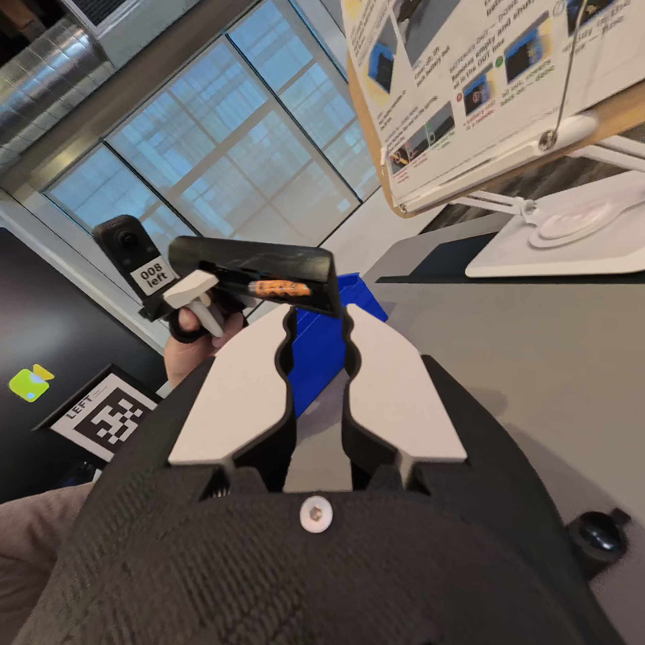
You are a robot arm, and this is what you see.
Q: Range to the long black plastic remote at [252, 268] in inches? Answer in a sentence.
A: In camera coordinates, the long black plastic remote at [252, 268] has a depth of 7.2 in.
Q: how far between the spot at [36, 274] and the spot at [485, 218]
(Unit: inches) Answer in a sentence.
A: A string stretched from the spot at [36, 274] to the spot at [485, 218] would measure 69.4 in.
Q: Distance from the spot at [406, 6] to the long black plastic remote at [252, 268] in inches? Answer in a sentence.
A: Taking depth into account, the long black plastic remote at [252, 268] and the spot at [406, 6] are 11.8 in apart.
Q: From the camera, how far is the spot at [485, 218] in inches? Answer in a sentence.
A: From the lens, the spot at [485, 218] is about 20.3 in away.
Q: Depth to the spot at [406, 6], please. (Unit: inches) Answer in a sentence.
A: In this image, the depth of the spot at [406, 6] is roughly 10.3 in.
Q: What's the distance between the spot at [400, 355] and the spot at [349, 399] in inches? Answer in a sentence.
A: The distance separating the spot at [400, 355] and the spot at [349, 399] is roughly 1.1 in.
